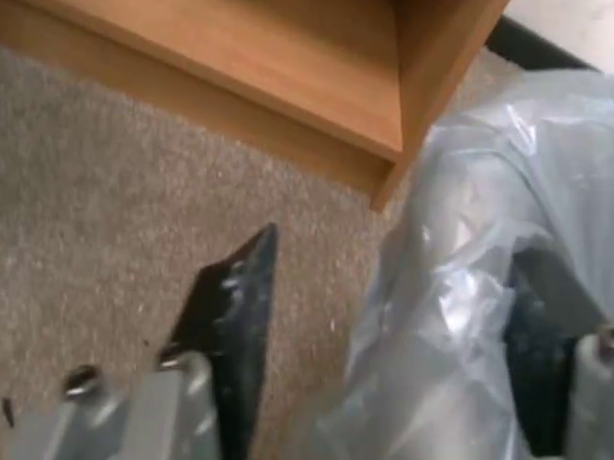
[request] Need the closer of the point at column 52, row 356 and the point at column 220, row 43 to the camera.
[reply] point at column 52, row 356
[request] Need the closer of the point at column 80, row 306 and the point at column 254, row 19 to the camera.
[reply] point at column 80, row 306
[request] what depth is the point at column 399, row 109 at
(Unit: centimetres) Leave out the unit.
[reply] 46.4
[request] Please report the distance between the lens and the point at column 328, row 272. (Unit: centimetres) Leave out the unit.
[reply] 44.9
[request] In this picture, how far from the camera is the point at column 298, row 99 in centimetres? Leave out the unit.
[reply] 42.0
